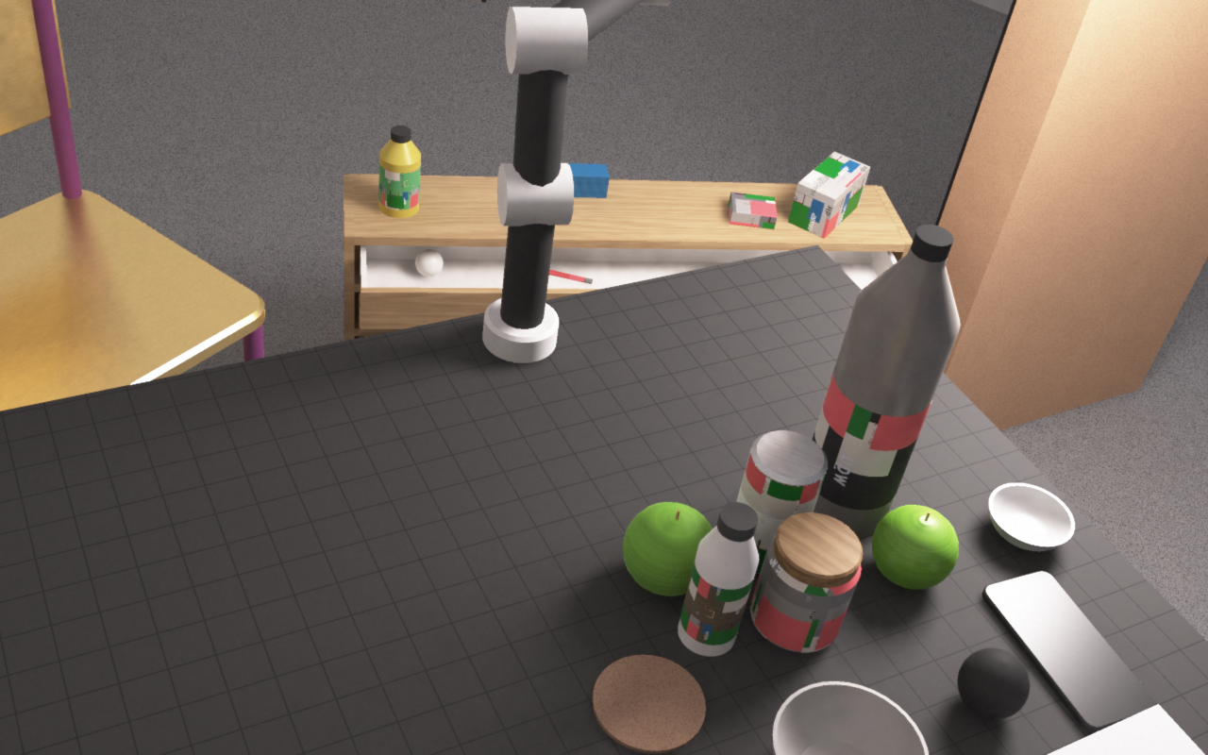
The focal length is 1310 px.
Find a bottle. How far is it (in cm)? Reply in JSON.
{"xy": [720, 582], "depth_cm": 102.8}
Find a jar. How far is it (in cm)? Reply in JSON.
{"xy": [806, 582], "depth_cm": 104.5}
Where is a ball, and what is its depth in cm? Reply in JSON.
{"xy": [993, 683], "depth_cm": 104.0}
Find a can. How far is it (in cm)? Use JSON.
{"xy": [780, 481], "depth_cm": 108.4}
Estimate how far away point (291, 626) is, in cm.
105.8
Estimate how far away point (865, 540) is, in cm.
121.1
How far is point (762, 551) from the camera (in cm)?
113.9
